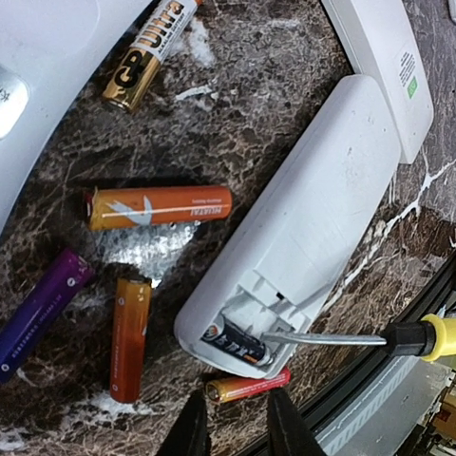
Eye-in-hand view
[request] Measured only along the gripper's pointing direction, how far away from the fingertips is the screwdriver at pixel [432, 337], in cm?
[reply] 1.4 centimetres
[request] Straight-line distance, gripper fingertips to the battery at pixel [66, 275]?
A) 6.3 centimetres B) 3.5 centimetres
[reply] A
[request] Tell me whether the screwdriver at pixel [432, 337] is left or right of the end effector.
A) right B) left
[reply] A
